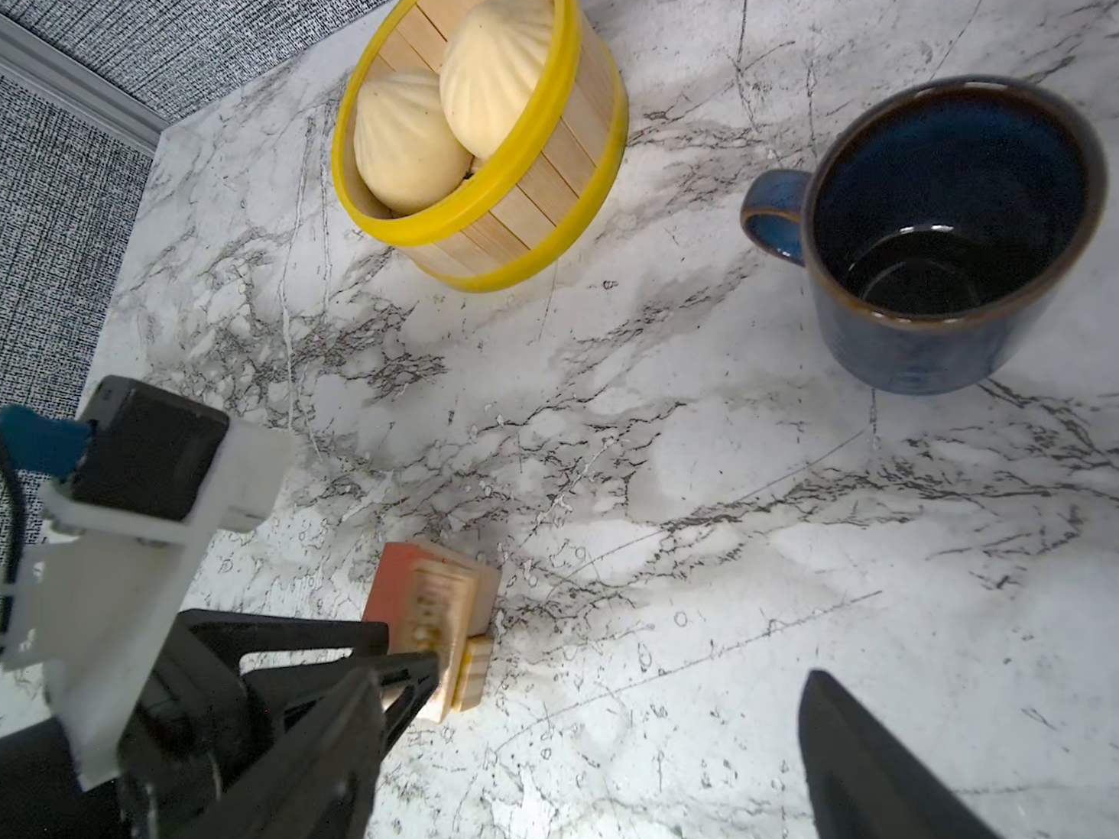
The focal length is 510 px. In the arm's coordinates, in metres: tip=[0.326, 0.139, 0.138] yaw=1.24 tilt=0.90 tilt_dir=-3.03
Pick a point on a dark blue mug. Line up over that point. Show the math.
Dark blue mug: pixel (952, 231)
Going straight down, the gripper lands at: (737, 642)
Gap right in the picture ≈ 0.091 m
Gap up in the picture ≈ 0.126 m
Picture right, in the arm's axes = (cos(yaw), sin(yaw)) = (cos(1.24), sin(1.24)) = (0.325, 0.946)
Picture up, in the arm's axes = (-sin(yaw), cos(yaw)) = (-0.946, 0.325)
Move = gap right * picture right + gap up * picture up = 0.091 * (0.325, 0.946) + 0.126 * (-0.946, 0.325) = (-0.090, 0.127) m
Target = tip + move = (0.326, 0.139) + (-0.090, 0.127) = (0.236, 0.266) m
Length of the move = sqrt((-0.090)^2 + 0.127^2) = 0.156 m
Lined up before moving (within 0.02 m)? 0.156 >= 0.02, so no
